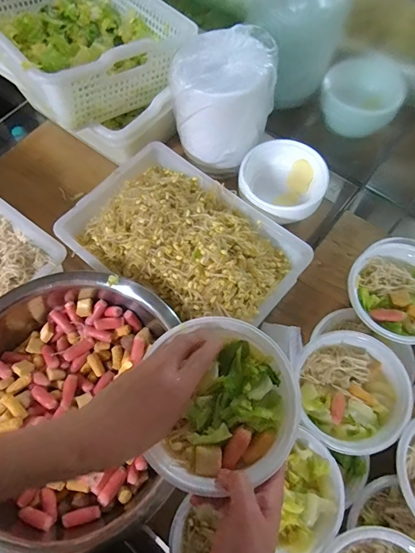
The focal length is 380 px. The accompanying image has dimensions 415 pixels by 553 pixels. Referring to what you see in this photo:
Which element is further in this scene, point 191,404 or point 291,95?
point 291,95

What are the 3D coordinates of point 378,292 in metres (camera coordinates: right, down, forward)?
(0.270, 0.025, 0.598)

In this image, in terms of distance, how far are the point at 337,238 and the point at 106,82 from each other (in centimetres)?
51.2

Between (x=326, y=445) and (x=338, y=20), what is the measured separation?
755 millimetres

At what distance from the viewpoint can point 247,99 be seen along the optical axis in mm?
655

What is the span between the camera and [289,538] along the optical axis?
0.480 m

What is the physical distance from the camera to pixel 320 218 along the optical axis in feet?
2.557

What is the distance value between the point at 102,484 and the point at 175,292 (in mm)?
295

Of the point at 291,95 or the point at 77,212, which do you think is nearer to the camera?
the point at 77,212

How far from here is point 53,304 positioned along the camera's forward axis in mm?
645

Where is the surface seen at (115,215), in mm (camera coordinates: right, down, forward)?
(-168, -111, 689)

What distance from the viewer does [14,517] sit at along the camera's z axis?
51.9 cm

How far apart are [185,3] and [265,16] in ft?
0.871

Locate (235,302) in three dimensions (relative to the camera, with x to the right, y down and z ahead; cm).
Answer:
(4.5, 4.0, 59.7)

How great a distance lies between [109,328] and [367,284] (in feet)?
1.385

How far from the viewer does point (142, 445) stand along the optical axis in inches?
12.47

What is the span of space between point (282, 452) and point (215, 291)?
0.934 ft

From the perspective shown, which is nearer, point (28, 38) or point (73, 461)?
point (73, 461)

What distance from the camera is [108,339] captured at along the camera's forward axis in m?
0.624

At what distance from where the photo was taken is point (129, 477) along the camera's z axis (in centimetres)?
54.1

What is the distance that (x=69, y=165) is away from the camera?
0.903 meters

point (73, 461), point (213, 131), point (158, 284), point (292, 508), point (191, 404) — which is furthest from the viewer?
point (213, 131)

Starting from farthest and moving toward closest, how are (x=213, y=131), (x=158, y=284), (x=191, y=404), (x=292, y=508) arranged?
(x=213, y=131) → (x=158, y=284) → (x=292, y=508) → (x=191, y=404)
